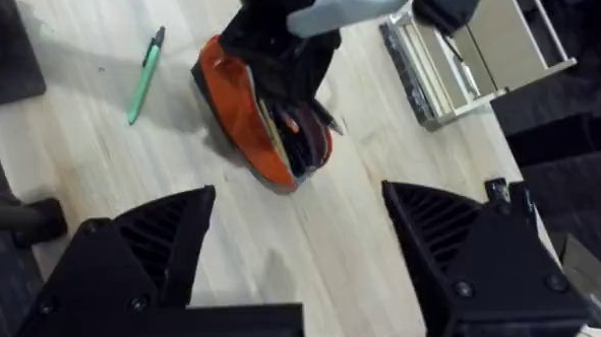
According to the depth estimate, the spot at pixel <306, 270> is 529 millimetres from the camera.
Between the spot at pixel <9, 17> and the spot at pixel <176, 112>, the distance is 226 millimetres.
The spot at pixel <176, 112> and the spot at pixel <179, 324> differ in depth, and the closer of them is the spot at pixel <179, 324>.
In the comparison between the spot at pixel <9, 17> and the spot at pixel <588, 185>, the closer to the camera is the spot at pixel <9, 17>.
